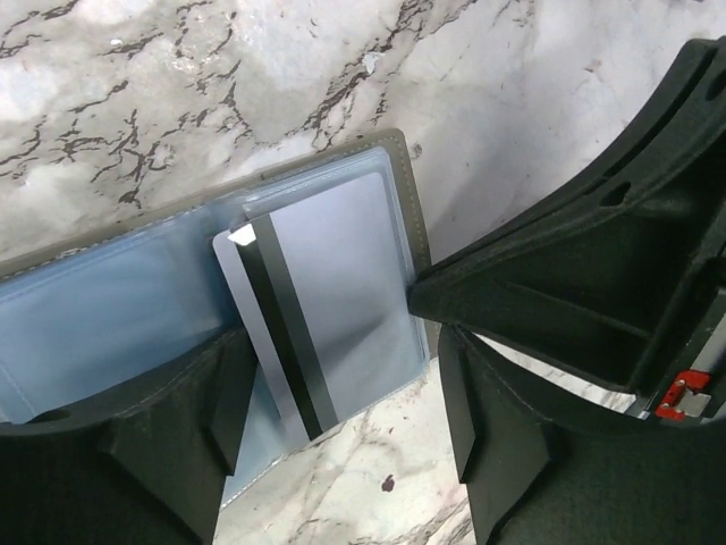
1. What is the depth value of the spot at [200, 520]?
10 cm
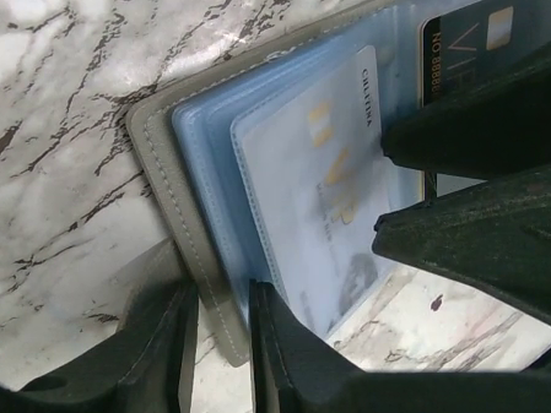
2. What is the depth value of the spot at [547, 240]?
11 cm
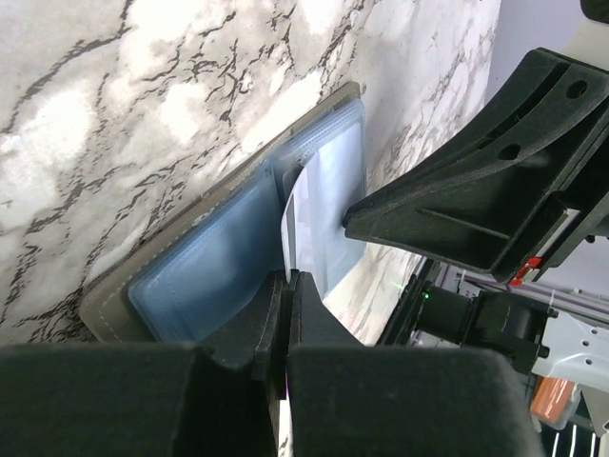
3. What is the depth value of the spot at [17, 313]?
9 cm
